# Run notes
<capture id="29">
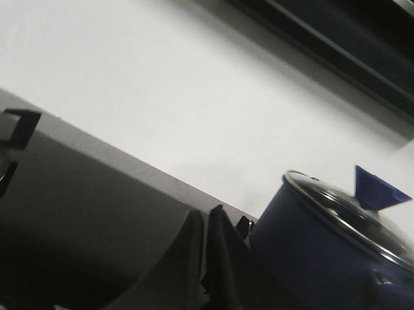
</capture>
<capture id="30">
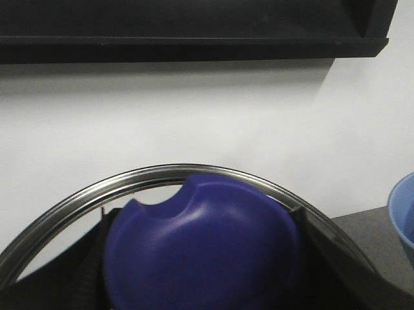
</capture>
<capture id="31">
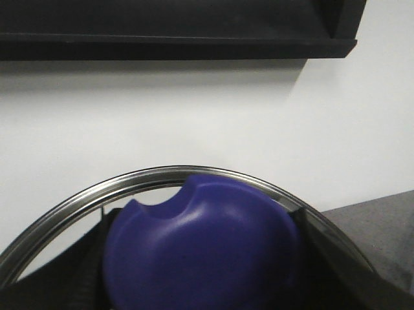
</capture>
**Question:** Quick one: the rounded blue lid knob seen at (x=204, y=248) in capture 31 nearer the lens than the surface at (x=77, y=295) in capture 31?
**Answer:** nope

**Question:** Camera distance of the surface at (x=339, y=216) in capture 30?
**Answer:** 59.5 cm

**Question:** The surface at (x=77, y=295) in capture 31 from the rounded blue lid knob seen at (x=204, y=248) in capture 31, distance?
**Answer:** 4.1 cm

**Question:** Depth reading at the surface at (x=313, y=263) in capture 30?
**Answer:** 8.7 cm

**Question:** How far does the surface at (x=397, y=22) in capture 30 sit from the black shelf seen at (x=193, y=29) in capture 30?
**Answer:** 33.4 cm

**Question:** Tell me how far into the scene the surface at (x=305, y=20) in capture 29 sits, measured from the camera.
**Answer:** 48.6 cm

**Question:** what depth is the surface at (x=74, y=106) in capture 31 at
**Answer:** 35.6 cm

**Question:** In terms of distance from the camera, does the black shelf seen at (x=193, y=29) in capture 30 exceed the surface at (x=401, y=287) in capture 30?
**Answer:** nope

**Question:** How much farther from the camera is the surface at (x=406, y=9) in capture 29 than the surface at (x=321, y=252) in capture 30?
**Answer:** 40.3 cm

